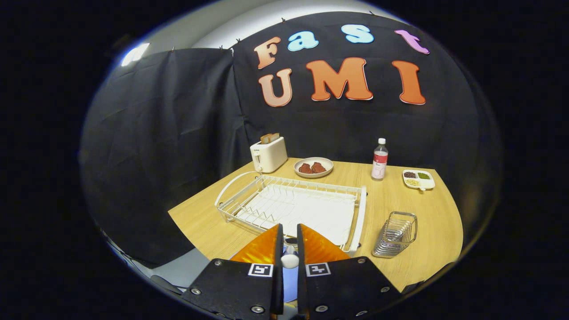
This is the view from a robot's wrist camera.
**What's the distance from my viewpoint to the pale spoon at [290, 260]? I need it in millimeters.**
80 millimeters

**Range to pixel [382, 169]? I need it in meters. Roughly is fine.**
0.48 meters

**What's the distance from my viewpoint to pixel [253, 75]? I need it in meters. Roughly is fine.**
0.88 meters

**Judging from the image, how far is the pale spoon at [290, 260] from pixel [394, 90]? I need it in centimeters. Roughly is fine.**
81 centimeters

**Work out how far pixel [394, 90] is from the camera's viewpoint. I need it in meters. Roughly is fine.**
0.47 meters

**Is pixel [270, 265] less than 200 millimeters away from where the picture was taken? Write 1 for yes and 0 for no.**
1

